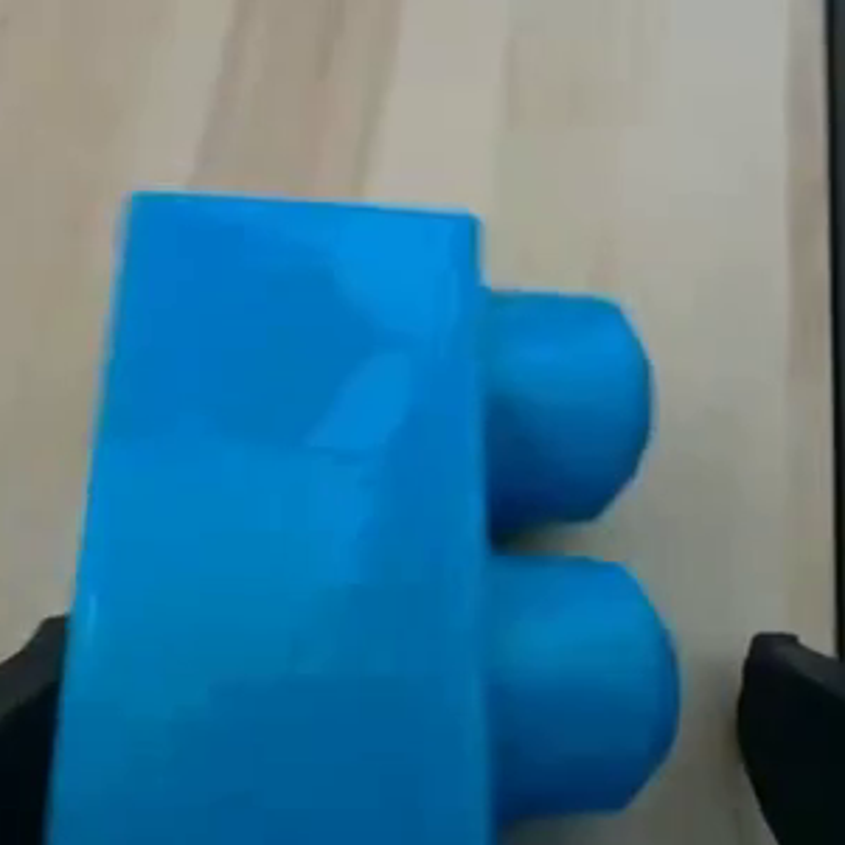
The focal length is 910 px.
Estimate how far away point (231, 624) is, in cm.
7.8
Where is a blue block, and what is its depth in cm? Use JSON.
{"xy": [363, 689], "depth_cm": 7.8}
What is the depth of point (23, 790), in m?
0.083
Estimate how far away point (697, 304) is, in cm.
12.5
